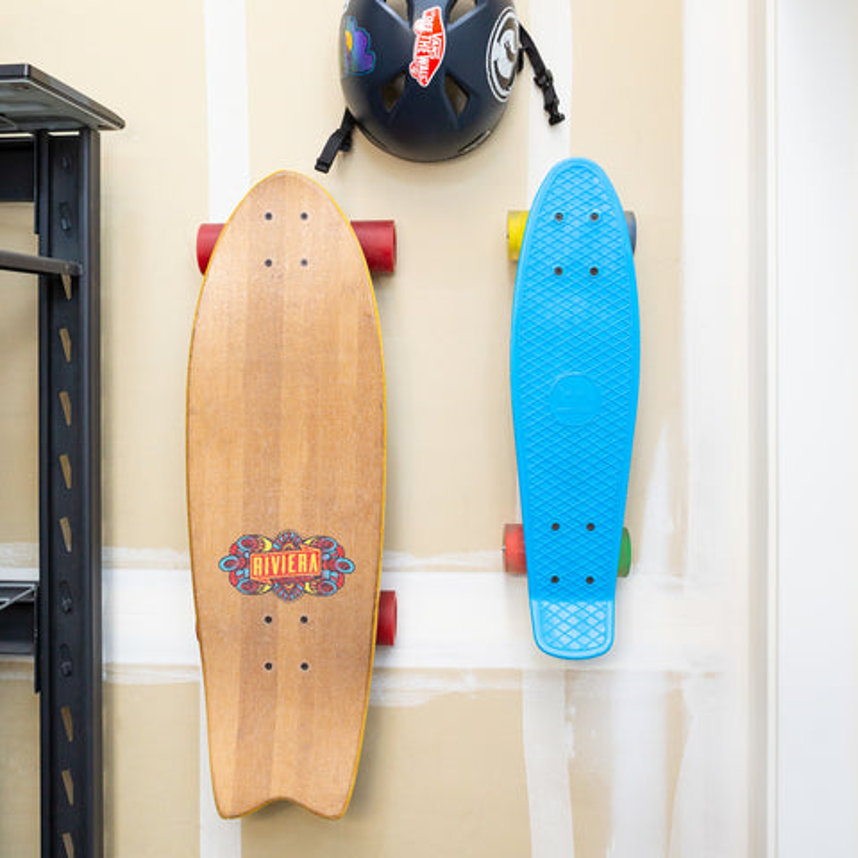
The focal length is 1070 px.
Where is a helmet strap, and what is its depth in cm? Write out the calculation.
Location: (540, 77)
Edge pixels: (519, 24), (558, 120)
Size in the image = sqrt((558 - 519)^2 + (120 - 24)^2) = 104 px
True size ≈ 11.9 cm
Distance = focal length * true size / size in the image = 1070 * 11.9 / 104 = 122.4 cm
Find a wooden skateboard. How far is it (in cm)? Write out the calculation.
Location: (285, 499)
Edge pixels: (285, 172), (290, 799)
Size in the image = sqrt((290 - 285)^2 + (799 - 172)^2) = 627 px
True size ≈ 70.8 cm
Distance = focal length * true size / size in the image = 1070 * 70.8 / 627 = 120.8 cm
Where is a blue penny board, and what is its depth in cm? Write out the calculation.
Location: (574, 403)
Edge pixels: (571, 656), (578, 159)
Size in the image = sqrt((578 - 571)^2 + (656 - 159)^2) = 497 px
True size ≈ 55.8 cm
Distance = focal length * true size / size in the image = 1070 * 55.8 / 497 = 120.1 cm
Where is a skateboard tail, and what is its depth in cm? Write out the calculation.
Location: (572, 628)
Edge pixels: (533, 626), (612, 630)
Size in the image = sqrt((612 - 533)^2 + (630 - 626)^2) = 79 px
True size ≈ 8.9 cm
Distance = focal length * true size / size in the image = 1070 * 8.9 / 79 = 120.5 cm
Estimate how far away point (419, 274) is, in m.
1.262
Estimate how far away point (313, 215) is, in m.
1.205
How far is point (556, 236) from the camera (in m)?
1.202
